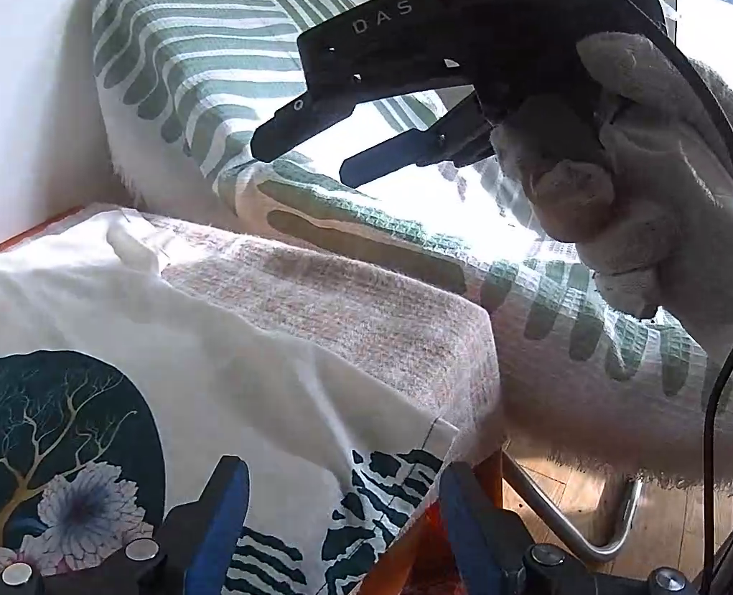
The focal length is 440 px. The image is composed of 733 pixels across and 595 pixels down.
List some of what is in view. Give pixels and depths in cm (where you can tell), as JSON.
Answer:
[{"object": "checked table cover", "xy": [333, 298], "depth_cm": 32.1}, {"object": "metal chair leg", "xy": [584, 534]}]

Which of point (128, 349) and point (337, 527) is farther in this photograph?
point (128, 349)

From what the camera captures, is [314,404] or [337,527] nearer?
[337,527]

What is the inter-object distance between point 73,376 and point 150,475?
0.360ft

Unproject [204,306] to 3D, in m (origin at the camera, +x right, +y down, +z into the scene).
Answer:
(-0.115, 0.005, 0.301)

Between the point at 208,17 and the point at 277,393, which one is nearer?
the point at 277,393

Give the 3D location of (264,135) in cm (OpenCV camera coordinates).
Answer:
(-4.4, -7.4, 18.6)

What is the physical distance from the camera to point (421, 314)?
1.013 feet

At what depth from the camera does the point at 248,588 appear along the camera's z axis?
5.61 inches

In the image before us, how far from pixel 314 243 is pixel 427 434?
285 mm

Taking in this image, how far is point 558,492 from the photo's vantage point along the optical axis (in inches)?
22.99

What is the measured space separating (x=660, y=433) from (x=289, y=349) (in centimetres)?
28.7

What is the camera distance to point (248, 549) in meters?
0.154

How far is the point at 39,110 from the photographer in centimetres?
51.6

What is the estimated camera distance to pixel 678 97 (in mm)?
102

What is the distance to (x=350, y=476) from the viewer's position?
19.1 centimetres

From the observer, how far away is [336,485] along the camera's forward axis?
0.188 meters

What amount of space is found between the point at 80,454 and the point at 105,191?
637 mm
